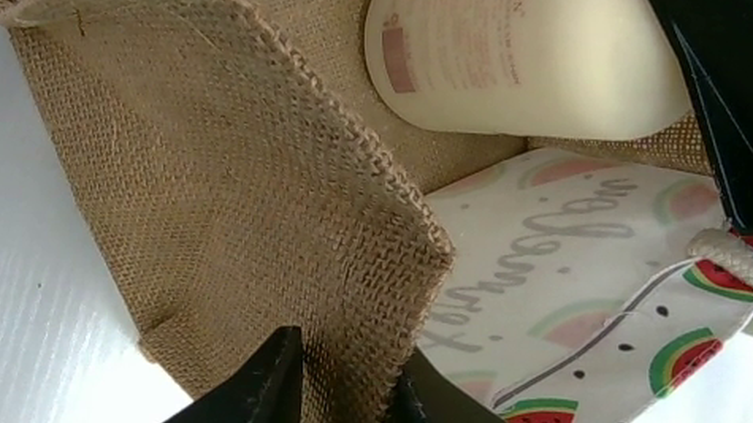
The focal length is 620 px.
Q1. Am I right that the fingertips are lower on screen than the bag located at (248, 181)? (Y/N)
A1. Y.

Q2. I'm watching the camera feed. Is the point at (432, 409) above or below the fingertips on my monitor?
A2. The point at (432, 409) appears below the fingertips in the picture.

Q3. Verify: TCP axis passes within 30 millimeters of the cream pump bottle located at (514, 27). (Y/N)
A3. N

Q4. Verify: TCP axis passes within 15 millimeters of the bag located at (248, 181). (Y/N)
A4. N

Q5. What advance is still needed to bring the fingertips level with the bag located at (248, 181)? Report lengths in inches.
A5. 1.2 inches along the approach axis.

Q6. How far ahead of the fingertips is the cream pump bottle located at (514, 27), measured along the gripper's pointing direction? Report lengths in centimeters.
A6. It's 9.8 centimeters.

